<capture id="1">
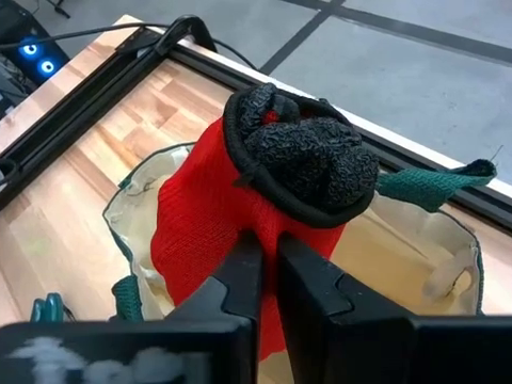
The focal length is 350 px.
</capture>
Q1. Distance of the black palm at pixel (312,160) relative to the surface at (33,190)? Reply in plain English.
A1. ~0.469 m

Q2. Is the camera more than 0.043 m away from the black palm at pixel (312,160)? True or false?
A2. true

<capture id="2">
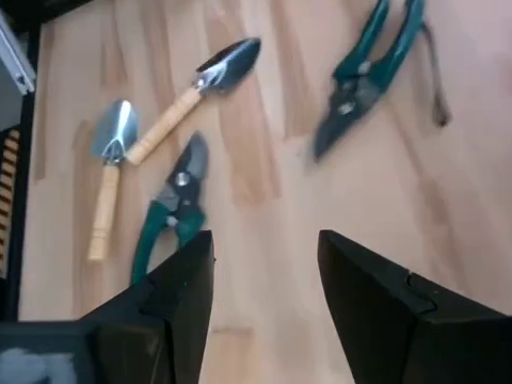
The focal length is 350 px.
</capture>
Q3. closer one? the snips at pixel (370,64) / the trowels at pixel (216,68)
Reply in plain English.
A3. Pretty sure it's the snips.

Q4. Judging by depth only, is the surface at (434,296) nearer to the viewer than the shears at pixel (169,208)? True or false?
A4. true

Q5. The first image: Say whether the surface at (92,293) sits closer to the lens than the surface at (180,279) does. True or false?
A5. false

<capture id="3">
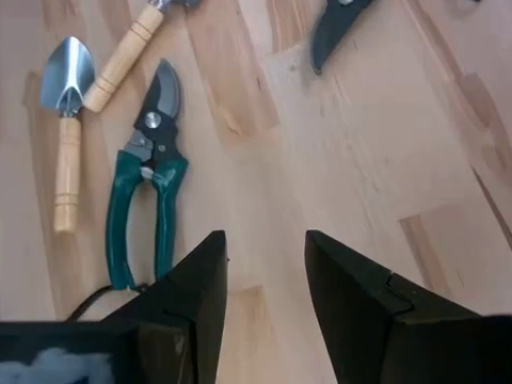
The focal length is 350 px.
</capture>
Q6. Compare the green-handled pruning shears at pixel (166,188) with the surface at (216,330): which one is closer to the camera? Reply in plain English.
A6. The surface at (216,330), it seems.

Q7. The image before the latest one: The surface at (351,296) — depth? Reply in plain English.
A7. That's 0.084 m.

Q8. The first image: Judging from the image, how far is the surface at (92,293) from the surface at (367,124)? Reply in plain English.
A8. The distance is about 0.326 m.

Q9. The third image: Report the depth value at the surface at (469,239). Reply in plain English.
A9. Around 0.182 m.

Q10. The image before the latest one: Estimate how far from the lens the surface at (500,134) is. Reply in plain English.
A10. About 0.251 m.

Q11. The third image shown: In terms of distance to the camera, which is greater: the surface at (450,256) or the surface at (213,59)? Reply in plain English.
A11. My answer is the surface at (213,59).

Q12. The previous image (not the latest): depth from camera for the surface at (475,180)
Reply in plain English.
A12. The depth is 0.247 m.

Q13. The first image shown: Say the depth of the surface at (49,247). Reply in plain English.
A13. That's 0.394 m.

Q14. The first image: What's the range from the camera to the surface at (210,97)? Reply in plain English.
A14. Roughly 0.447 m from the viewpoint.

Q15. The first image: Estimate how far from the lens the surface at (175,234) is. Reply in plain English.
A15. Its depth is about 0.122 m.

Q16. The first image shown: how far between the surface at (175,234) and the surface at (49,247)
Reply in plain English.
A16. They're about 0.350 m apart.

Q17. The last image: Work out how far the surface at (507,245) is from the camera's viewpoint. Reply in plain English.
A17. Looks like 0.177 m.

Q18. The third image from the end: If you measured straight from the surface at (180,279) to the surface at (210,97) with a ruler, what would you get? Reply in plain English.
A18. Close to 0.358 m.

